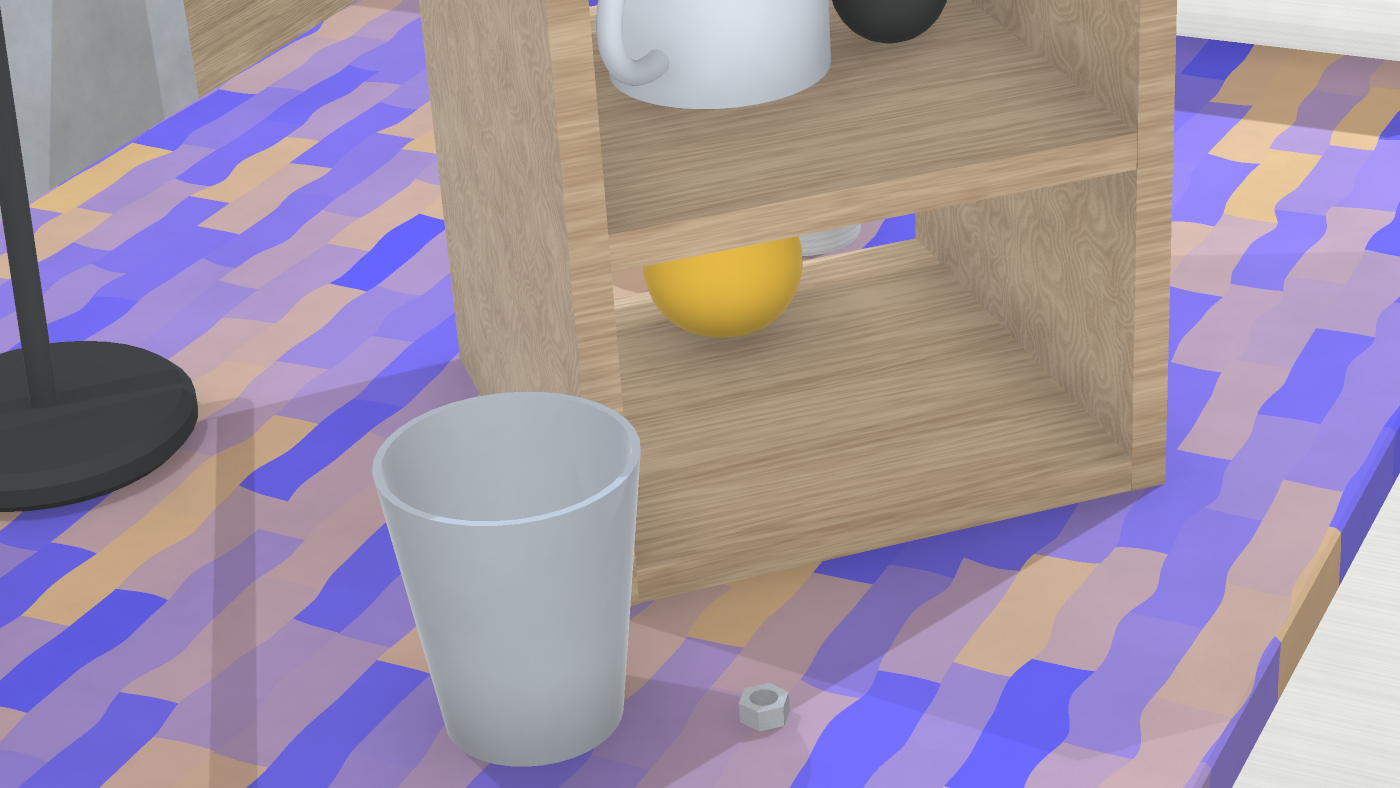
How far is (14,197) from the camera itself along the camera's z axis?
1.144 meters

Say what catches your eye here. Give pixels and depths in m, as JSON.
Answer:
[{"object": "nut", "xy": [764, 707], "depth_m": 0.958}]

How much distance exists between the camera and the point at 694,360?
117.9cm

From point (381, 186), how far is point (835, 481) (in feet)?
1.353

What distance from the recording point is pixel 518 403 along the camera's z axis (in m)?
0.967

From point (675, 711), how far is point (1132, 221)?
257 mm

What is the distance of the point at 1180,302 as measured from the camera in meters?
1.232

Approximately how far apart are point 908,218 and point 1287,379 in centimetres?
23.7

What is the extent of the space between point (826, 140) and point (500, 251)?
0.474 feet

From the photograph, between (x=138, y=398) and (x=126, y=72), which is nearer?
(x=138, y=398)

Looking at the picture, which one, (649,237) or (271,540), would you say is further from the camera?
(271,540)

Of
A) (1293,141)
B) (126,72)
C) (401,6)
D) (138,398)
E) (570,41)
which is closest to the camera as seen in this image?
(570,41)

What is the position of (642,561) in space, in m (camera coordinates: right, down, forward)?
(-0.022, 0.064, 1.037)

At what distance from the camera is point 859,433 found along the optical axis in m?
1.114

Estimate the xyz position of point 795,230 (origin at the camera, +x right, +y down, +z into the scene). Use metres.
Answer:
(0.035, -0.059, 0.988)

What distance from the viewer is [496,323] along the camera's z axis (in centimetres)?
112.3

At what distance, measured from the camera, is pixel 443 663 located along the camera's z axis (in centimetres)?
93.7

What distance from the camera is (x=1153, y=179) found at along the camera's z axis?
1027mm
